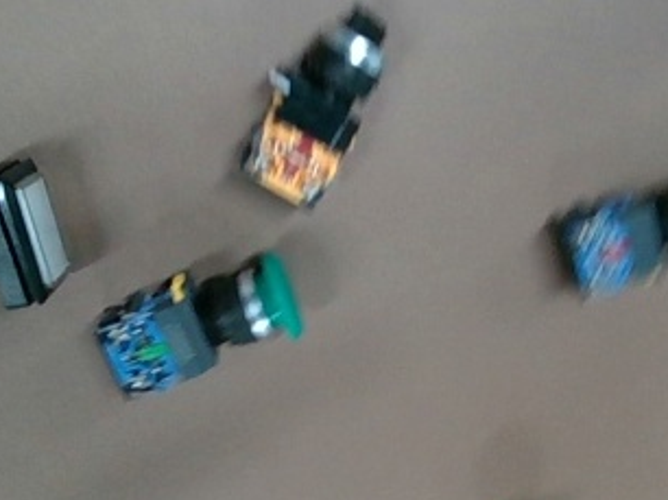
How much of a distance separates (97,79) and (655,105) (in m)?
0.238

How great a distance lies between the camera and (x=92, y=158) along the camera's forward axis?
34.7cm

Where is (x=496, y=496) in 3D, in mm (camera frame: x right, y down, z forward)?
(84, 127, 423)

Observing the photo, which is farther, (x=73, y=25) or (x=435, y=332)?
(x=435, y=332)

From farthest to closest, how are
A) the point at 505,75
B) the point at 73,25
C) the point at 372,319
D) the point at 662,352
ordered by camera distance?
the point at 662,352, the point at 372,319, the point at 505,75, the point at 73,25

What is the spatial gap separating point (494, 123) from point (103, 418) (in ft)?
0.704

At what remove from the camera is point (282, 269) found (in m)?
0.366

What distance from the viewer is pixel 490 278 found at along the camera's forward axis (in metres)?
0.386

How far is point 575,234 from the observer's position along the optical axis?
1.190ft

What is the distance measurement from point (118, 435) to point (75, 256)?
0.085 metres

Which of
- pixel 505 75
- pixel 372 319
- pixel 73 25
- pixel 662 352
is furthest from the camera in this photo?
pixel 662 352

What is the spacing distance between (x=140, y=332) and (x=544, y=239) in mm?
183

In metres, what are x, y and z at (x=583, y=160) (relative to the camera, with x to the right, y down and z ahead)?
(0.113, -0.040, 0.376)

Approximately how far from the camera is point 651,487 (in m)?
0.437

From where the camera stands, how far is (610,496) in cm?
43.4

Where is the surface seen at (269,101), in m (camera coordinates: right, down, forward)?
(-0.025, -0.059, 0.349)

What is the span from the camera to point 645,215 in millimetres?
361

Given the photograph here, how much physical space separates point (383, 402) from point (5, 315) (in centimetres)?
16.9

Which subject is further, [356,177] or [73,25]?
[356,177]

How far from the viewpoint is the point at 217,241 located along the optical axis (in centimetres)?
36.3

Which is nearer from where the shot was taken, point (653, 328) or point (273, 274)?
point (273, 274)

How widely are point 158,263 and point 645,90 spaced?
0.225m

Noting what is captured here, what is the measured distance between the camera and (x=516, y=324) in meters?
0.395
